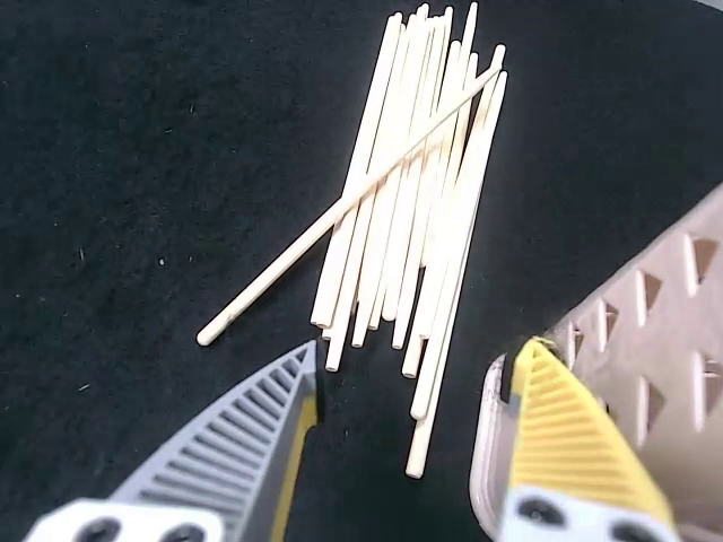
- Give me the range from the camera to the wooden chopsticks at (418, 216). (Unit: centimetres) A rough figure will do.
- about 22cm
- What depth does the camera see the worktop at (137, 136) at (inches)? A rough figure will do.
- about 9in
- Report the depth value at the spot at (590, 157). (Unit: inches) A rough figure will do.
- about 11in
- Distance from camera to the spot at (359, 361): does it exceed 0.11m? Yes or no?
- yes
